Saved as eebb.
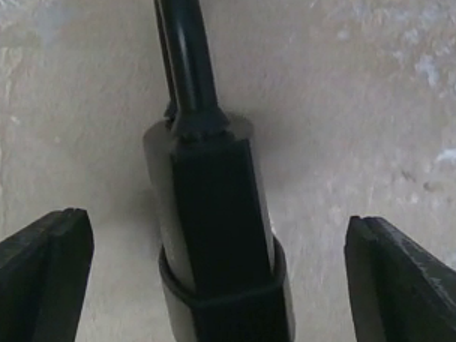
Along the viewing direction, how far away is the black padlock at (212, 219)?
That's 0.131 m.
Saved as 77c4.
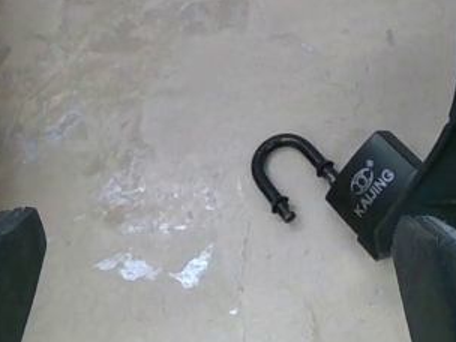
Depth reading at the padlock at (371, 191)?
0.356 m or so.
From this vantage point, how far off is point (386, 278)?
Approximately 0.365 m.
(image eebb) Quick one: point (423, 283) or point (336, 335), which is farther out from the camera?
Probably point (336, 335).
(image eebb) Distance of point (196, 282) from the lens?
Close to 0.133 m.
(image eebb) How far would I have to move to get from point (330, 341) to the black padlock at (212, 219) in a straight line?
My estimate is 0.093 m.
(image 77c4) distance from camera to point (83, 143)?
Around 0.432 m.
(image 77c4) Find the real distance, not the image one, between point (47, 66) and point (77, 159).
It comes to 0.077 m.
